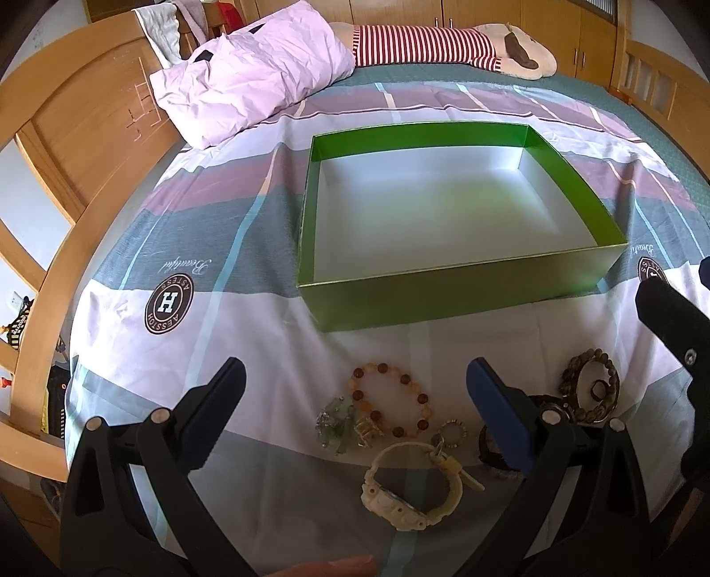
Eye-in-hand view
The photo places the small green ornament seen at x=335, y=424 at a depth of 17.7 centimeters.
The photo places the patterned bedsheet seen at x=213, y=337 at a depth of 23.1 centimeters.
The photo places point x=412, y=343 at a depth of 20.4 centimeters.
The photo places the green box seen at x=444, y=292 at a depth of 17.8 centimeters.
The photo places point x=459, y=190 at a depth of 29.4 centimeters.
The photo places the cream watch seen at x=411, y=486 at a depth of 14.5 centimeters.
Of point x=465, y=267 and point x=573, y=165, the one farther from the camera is point x=573, y=165.
